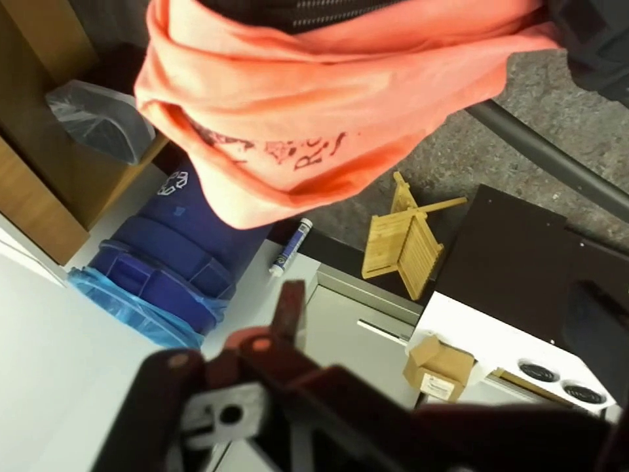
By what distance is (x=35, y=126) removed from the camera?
5.639 ft

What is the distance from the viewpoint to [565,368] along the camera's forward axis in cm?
136.5

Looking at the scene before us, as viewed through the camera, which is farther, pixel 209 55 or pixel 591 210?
pixel 591 210

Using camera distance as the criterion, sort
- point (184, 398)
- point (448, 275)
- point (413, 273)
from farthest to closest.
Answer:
1. point (413, 273)
2. point (448, 275)
3. point (184, 398)

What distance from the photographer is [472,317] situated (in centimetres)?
141.5

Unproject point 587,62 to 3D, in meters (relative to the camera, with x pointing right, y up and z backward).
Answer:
(0.149, 0.095, -0.255)

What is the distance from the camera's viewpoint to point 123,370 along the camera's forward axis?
2.33 meters

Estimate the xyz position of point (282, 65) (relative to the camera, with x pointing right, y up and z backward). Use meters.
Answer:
(-0.013, 0.072, -0.205)

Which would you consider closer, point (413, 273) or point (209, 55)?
point (209, 55)

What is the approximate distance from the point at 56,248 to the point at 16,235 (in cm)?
17.4

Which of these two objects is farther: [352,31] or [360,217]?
[360,217]

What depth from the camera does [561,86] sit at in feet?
3.83

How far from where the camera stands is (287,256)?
2.54 metres

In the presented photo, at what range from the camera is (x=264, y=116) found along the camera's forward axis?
224 millimetres

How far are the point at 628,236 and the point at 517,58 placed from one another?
71.8 centimetres

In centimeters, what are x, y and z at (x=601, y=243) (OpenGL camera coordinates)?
(93.9, -2.5, -153.0)

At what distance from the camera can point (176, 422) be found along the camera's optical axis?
0.09 metres

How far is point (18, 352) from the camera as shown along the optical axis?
213.1 centimetres

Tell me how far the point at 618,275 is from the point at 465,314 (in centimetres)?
50.3

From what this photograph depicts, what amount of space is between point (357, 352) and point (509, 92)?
4.723 ft

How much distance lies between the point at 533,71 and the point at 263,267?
1.71 meters

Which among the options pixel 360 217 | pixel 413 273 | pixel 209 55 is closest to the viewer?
pixel 209 55

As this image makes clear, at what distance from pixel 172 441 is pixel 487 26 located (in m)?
0.26
